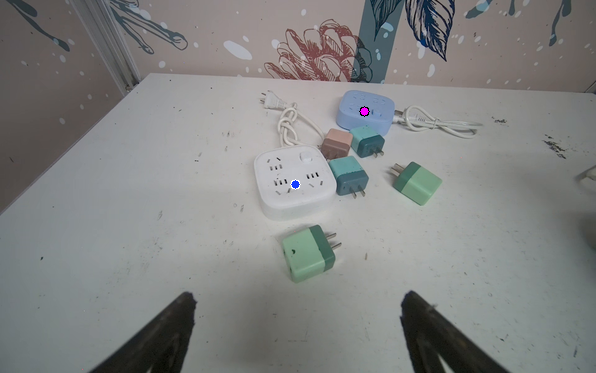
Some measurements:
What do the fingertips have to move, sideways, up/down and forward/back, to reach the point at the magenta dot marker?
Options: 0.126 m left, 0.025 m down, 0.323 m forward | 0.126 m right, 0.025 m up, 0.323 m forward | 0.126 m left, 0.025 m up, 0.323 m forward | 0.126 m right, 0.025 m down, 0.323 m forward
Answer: 0.126 m right, 0.025 m up, 0.323 m forward
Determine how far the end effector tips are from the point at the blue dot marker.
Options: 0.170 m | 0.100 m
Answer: 0.170 m
